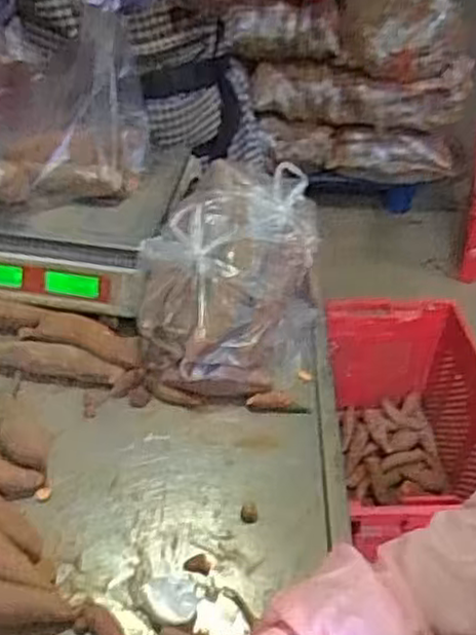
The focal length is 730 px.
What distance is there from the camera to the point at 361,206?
106.74 inches

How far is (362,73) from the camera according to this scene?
99.67 inches

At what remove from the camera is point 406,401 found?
6.200 feet

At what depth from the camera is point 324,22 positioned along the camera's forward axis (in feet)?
8.973

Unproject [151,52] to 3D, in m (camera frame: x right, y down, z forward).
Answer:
(-0.125, -0.377, 1.073)

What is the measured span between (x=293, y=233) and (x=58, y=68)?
327mm

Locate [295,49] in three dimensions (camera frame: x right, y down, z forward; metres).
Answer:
(0.189, -0.875, 2.474)

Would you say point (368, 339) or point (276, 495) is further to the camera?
point (368, 339)

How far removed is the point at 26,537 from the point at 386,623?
0.381 m

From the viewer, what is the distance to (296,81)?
2487 millimetres

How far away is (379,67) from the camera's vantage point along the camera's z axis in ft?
8.278

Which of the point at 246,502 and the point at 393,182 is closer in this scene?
the point at 246,502

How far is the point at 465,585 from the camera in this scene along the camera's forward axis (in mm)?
347

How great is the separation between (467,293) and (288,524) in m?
2.011

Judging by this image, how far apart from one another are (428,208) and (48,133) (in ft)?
7.076

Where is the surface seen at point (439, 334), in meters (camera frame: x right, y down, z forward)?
(0.512, 0.045, 1.872)

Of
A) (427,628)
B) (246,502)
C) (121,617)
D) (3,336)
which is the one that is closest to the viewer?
(427,628)

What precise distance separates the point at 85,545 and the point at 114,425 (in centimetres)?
15.2

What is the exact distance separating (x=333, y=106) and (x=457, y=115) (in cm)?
48.7

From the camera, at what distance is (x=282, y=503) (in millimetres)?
660

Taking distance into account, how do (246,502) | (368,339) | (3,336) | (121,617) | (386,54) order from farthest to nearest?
1. (386,54)
2. (368,339)
3. (3,336)
4. (246,502)
5. (121,617)

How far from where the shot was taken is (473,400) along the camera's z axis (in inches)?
72.84
